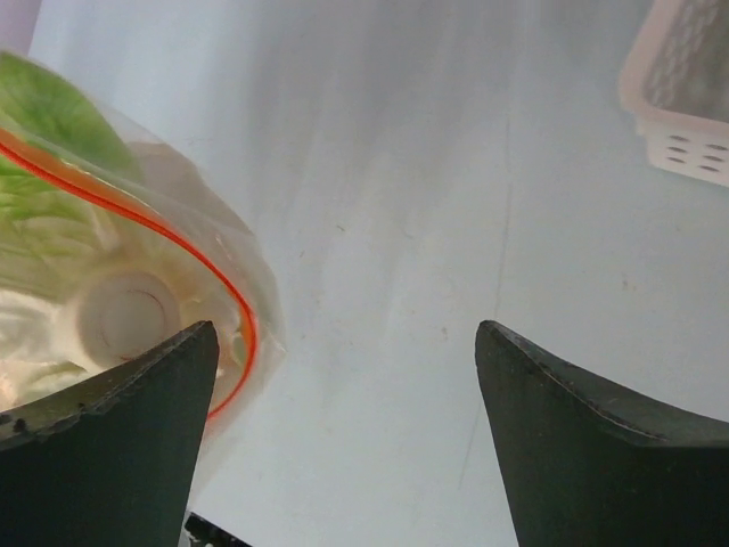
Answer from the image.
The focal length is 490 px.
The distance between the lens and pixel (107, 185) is 5.9 inches.
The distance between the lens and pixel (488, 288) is 12.0 inches.
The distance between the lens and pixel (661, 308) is 10.2 inches.
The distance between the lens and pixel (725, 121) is 10.2 inches.
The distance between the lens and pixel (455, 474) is 11.6 inches.
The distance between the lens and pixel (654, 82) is 8.5 inches.
